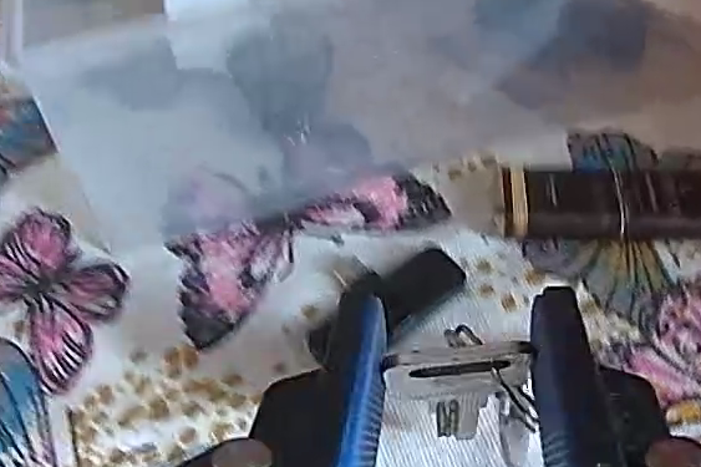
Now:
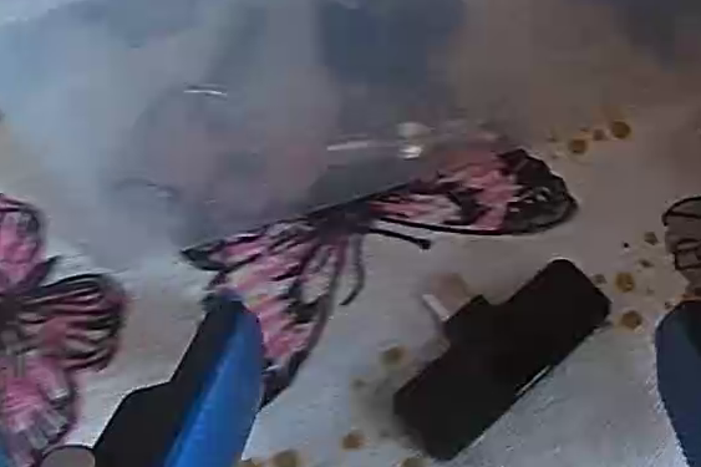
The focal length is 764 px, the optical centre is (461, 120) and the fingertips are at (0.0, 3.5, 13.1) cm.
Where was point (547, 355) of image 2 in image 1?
[419, 312]
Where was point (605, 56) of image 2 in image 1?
[482, 102]
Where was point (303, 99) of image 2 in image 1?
[255, 128]
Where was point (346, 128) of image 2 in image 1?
[285, 152]
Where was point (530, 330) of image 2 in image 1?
[408, 295]
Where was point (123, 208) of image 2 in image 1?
[130, 216]
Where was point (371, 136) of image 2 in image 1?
[302, 160]
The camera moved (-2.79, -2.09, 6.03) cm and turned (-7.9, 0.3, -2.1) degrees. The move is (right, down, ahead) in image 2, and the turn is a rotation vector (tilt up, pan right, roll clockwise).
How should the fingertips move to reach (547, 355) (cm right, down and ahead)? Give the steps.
Match in image 1: (419, 312)
Lens distortion: small
Corrected for the turn = (419, 312) rotated by (7.9, -0.3, 2.1) degrees = (411, 201)
Parallax in y = 201 - 355 = -154 px
Pixels from centre = 201 - 120 = 81 px
Depth = (focal length · move down - pixels from centre · move ahead) / parallax = (764 · (-2.09) - 81 · 6.03) / (-154) = (-1596.76 - 488.43) / (-154) = -2085.19 / (-154) = 13.5 cm
Right of the camera ≈ 1.6 cm
Down from the camera ≈ 4.4 cm
From the fingertips = (right, down, depth) - fingertips = (1.6, 4.4, 13.5) - (0.0, 3.5, 13.1) = (1.6, 0.9, 0.4) cm
If I closed now, would that point be between the fingertips? yes
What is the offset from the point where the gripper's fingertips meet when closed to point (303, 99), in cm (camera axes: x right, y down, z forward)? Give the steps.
Match in image 1: (255, 128)
Lens distortion: small
Corrected for the turn = (255, 128) rotated by (7.9, -0.3, 2.1) degrees = (251, 14)
Parallax in y = 14 - 99 = -85 px
Pixels from centre = 14 - 120 = -106 px
Depth = (focal length · move down - pixels from centre · move ahead) / parallax = (764 · (-2.09) - (-106) · 6.03) / (-85) = (-1596.76 - (-639.18)) / (-85) = -957.58 / (-85) = 11.3 cm
Right of the camera = (x - centre x) · depth / focal length = (303 - 461) · 11.3 / 764 = -2.3 cm
Down from the camera = (y - centre y) · depth / focal length = (99 - 120) · 11.3 / 764 = -0.3 cm
From the fingertips = (right, down, depth) - fingertips = (-2.3, -0.3, 11.3) - (0.0, 3.5, 13.1) = (-2.3, -3.8, -1.8) cm
If I closed now, would that point be between the fingertips? no
